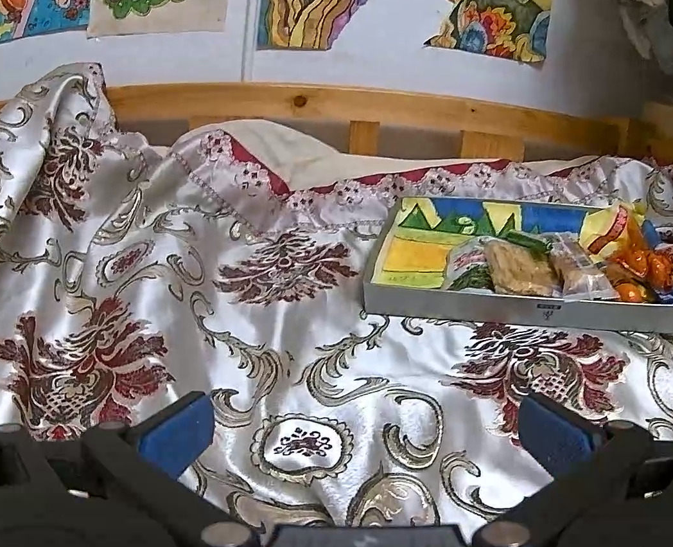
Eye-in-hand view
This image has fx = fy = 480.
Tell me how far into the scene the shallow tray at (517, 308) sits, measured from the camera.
Roughly 43.7 cm.
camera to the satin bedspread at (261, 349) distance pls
About 39.5 cm.
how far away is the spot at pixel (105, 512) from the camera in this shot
The spot at pixel (105, 512) sits about 6.0 cm away.
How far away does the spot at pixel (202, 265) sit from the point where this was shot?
The depth is 49.7 cm.
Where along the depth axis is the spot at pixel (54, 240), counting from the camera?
41.9 cm, roughly.
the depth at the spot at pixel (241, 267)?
Its depth is about 55.8 cm.
